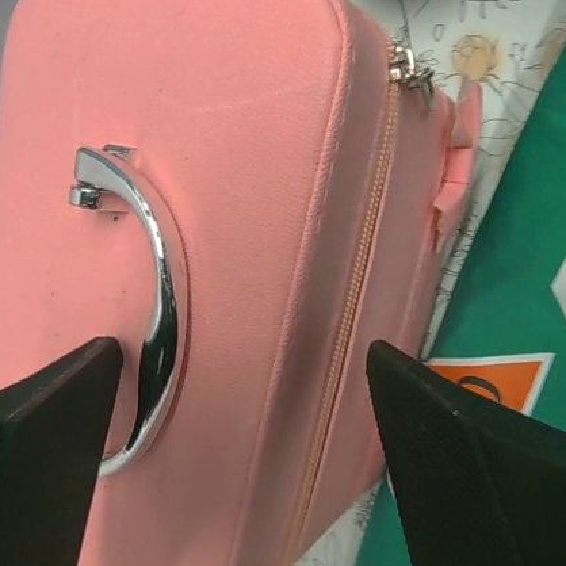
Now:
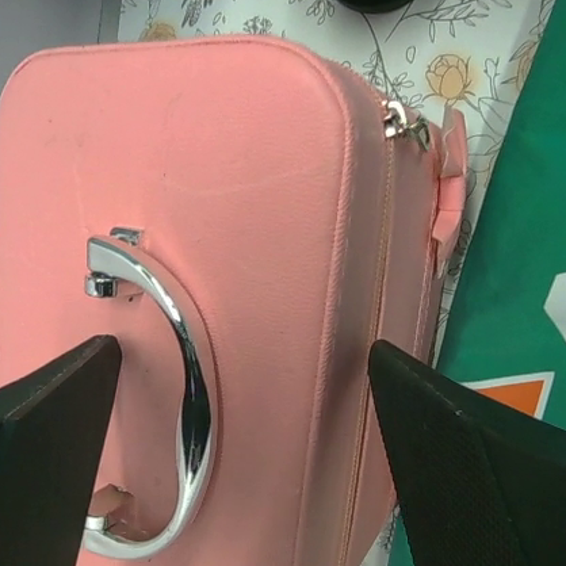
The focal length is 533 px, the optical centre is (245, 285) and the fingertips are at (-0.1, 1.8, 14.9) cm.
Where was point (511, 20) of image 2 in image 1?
[542, 7]
